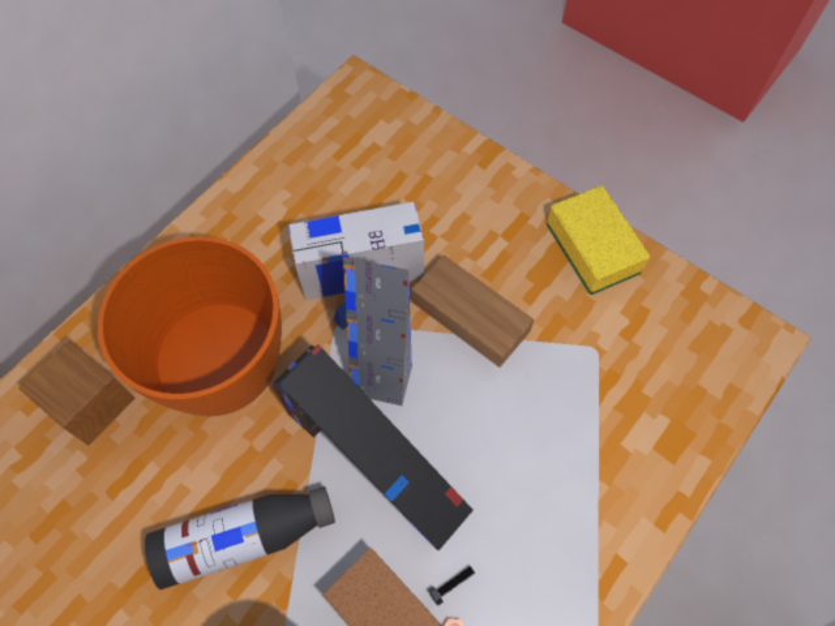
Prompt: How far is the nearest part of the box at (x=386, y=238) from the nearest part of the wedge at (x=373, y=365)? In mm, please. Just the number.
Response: 65

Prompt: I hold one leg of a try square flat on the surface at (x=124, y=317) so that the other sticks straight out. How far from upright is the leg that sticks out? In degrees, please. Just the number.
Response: 82

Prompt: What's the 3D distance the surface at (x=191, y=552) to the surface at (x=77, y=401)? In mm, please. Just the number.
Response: 155

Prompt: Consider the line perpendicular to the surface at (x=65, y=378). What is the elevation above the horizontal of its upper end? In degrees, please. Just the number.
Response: 90

